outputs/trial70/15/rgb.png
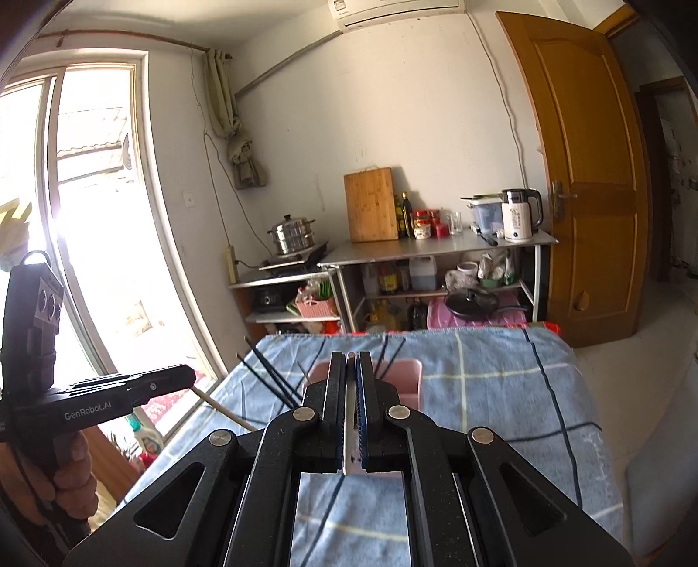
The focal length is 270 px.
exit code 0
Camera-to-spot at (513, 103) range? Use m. Estimated at 1.06 m.
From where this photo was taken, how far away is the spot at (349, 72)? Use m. Roughly 1.30 m from the viewpoint.
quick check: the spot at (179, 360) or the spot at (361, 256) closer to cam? The spot at (361, 256).
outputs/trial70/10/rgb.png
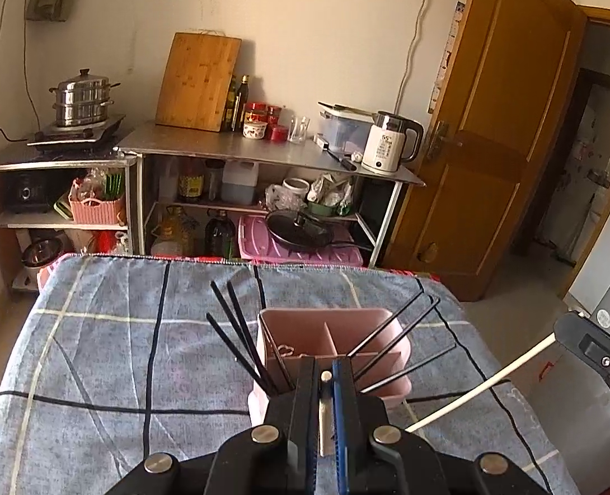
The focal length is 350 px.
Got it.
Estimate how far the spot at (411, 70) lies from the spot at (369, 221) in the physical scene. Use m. About 0.83 m.
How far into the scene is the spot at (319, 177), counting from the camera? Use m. Estimated at 1.56 m.
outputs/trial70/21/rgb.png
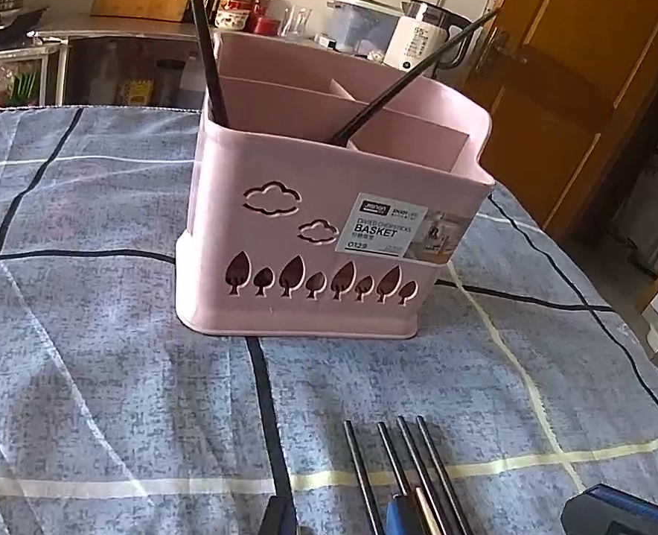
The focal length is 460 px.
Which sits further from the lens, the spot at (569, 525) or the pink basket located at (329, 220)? The pink basket located at (329, 220) is further.
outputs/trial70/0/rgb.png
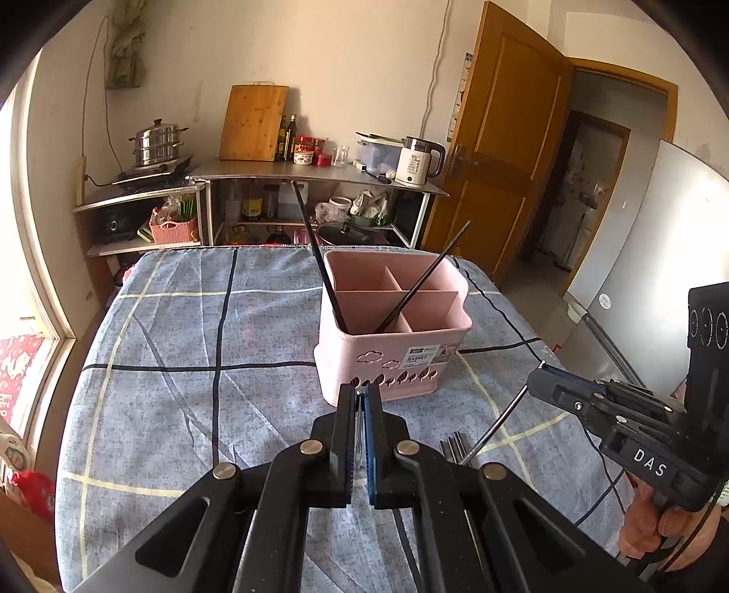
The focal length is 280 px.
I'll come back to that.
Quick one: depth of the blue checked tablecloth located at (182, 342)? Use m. I'd estimate 0.32 m.
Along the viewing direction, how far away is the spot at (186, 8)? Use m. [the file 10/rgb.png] Estimated at 1.20 m.
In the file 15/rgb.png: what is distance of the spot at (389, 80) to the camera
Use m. Close to 1.26 m.
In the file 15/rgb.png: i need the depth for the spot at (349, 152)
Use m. About 1.54 m.
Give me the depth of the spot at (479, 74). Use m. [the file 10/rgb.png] Estimated at 1.23 m.
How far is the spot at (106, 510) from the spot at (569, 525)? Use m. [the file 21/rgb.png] Around 0.18 m.
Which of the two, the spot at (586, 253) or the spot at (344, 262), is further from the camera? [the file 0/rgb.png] The spot at (586, 253) is further away.
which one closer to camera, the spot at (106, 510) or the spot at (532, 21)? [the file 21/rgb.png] the spot at (106, 510)
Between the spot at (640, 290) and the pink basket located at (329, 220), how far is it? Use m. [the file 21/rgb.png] They're about 3.48 m apart.
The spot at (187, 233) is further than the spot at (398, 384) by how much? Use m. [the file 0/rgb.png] Roughly 0.71 m farther from the camera.
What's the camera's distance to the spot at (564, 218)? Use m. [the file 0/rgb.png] It's roughly 2.76 m from the lens.
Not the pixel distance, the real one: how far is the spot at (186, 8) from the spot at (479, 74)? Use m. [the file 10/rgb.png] Just about 1.32 m.
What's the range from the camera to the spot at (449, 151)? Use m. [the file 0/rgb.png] I'd say 1.22 m.
